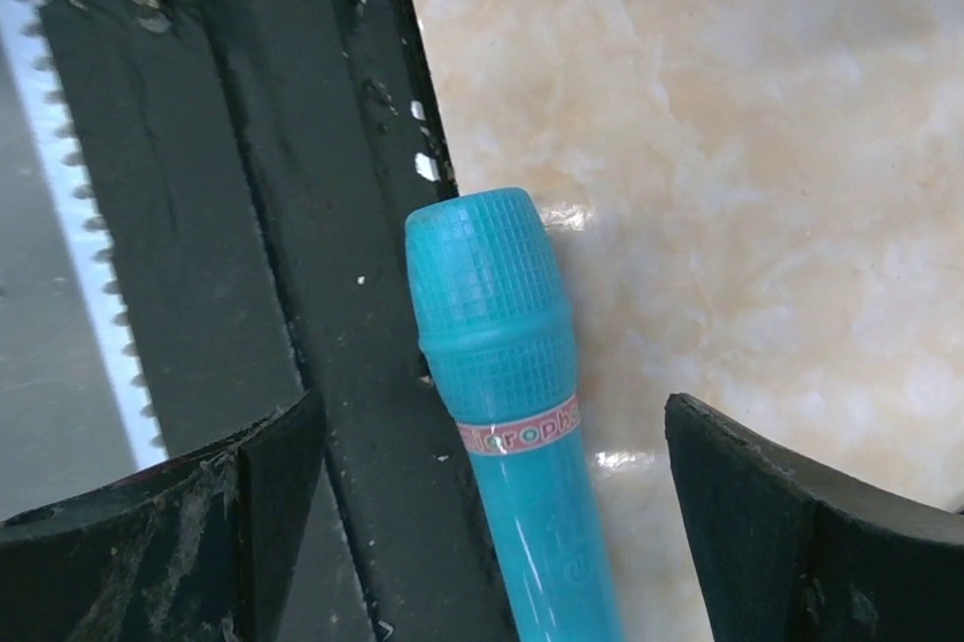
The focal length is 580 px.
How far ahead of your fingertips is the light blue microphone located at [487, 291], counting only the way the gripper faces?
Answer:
2.3 cm
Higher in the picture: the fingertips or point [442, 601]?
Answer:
the fingertips
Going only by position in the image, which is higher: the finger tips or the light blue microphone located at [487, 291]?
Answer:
the light blue microphone located at [487, 291]
